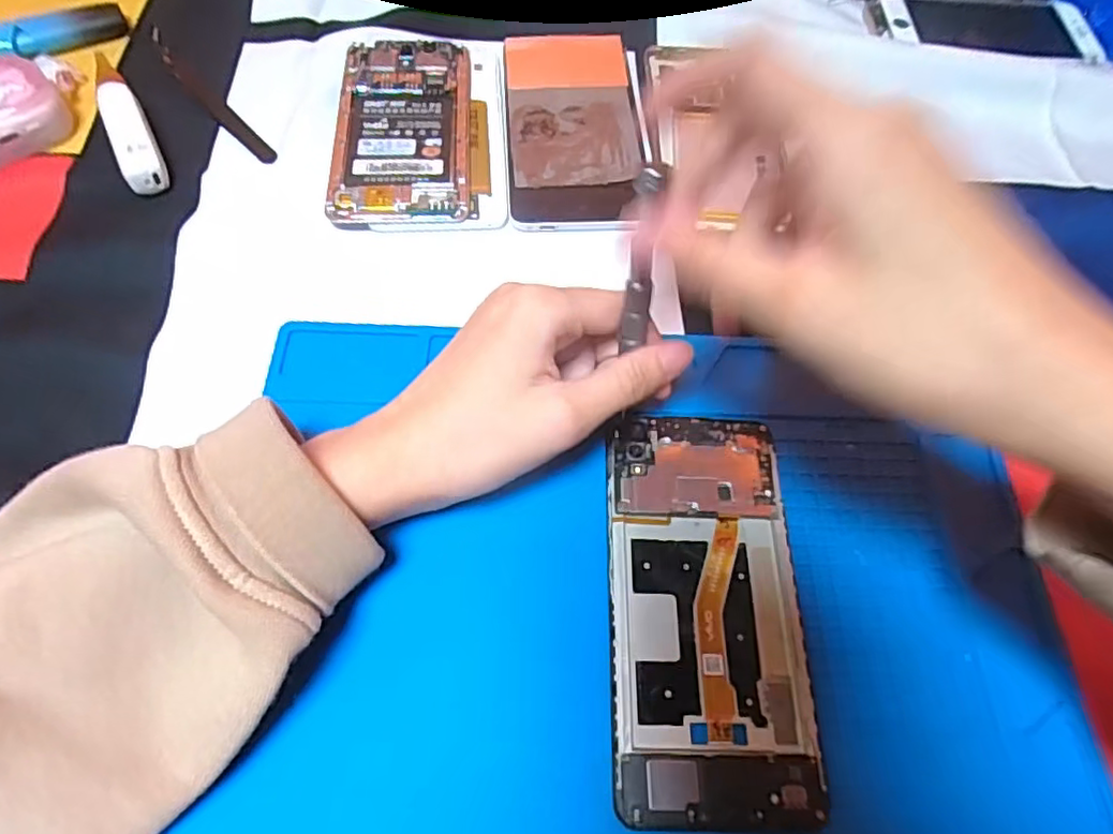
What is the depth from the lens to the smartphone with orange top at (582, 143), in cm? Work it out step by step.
Opposite edges: (574, 35), (574, 227)
Real size parallel to the image plane ~ 10.7 cm
Size in the image = 227 - 35 = 192 px
Focal length ~ 660 px
Depth = focal length * real size / size in the image = 660 * 10.7 / 192 = 36.8 cm
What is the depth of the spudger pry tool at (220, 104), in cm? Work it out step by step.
Opposite edges: (150, 35), (272, 164)
Real size parallel to the image plane ~ 9.8 cm
Size in the image = sqrt((272 - 150)**2 + (164 - 35)**2) = 178 px
Depth = focal length * real size / size in the image = 660 * 9.8 / 178 = 36.3 cm
